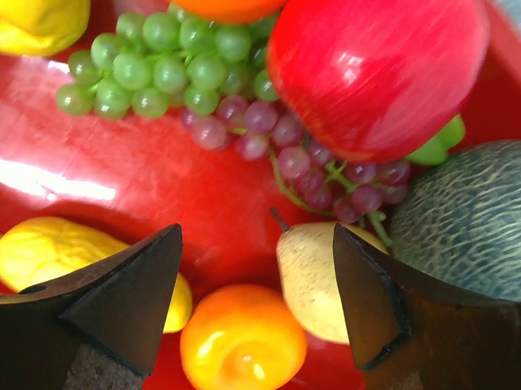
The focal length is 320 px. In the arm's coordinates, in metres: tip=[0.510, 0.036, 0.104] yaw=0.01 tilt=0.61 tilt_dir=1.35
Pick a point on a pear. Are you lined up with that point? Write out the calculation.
Pear: at (313, 280)
Going straight down, the gripper lands at: (242, 187)
Offset right in the picture ≈ 0.038 m
Offset up in the picture ≈ -0.043 m
Picture right, in the arm's axes = (cos(yaw), sin(yaw)) = (cos(0.01), sin(0.01)) = (1.000, 0.010)
Picture up, in the arm's axes = (-sin(yaw), cos(yaw)) = (-0.010, 1.000)
Move = offset right × picture right + offset up × picture up = 0.038 × (1.000, 0.010) + (-0.043) × (-0.010, 1.000) = (0.038, -0.043) m
New position = tip + move = (0.510, 0.036) + (0.038, -0.043) = (0.548, -0.007) m
Length of the move = √(0.038² + (-0.043)²) = 0.057 m
Lined up (within 0.02 m)? 0.057 ≥ 0.02, so no
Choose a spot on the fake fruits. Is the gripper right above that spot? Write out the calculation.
Fake fruits: at (374, 73)
Going straight down, the gripper lands at: (242, 187)
Offset right in the picture ≈ 0.037 m
Offset up in the picture ≈ 0.068 m
Picture right, in the arm's axes = (cos(yaw), sin(yaw)) = (cos(0.01), sin(0.01)) = (1.000, 0.010)
Picture up, in the arm's axes = (-sin(yaw), cos(yaw)) = (-0.010, 1.000)
Move = offset right × picture right + offset up × picture up = 0.037 × (1.000, 0.010) + 0.068 × (-0.010, 1.000) = (0.036, 0.068) m
New position = tip + move = (0.510, 0.036) + (0.036, 0.068) = (0.546, 0.104) m
Length of the move = √(0.036² + 0.068²) = 0.077 m
Lined up (within 0.02 m)? 0.077 ≥ 0.02, so no
